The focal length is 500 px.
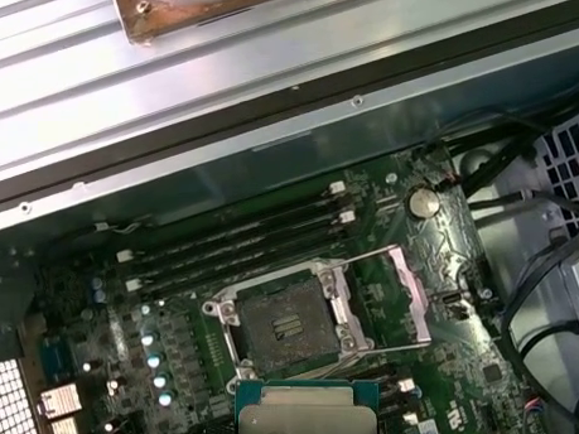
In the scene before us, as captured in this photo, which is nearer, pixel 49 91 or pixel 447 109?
pixel 447 109

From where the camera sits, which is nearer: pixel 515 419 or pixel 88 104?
pixel 515 419

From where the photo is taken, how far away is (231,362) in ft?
1.084

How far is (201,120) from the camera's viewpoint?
20.0 cm

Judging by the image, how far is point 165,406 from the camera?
326 millimetres

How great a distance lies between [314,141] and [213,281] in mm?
128

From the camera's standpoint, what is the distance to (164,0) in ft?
1.222

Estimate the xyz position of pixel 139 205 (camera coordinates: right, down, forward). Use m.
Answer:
(-0.087, -0.007, 0.288)

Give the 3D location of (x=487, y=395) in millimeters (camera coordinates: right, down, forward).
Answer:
(133, 120, 330)

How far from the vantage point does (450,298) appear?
331 millimetres

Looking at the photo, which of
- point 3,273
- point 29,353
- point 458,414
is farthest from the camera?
point 458,414

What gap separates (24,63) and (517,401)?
426 millimetres

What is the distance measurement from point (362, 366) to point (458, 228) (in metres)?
0.114

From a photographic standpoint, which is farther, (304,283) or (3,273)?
(304,283)

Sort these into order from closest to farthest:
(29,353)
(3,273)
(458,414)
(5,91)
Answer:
1. (3,273)
2. (29,353)
3. (458,414)
4. (5,91)

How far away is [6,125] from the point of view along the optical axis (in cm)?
36.7

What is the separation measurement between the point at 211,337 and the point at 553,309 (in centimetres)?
24.0

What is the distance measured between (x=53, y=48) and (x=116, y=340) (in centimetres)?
22.2

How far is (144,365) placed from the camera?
330 mm

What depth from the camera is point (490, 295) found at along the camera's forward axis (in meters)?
0.338

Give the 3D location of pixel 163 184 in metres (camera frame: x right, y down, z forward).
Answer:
(-0.065, -0.016, 0.257)

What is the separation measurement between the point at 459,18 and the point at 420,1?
0.103 ft

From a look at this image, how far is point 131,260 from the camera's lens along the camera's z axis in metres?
0.330
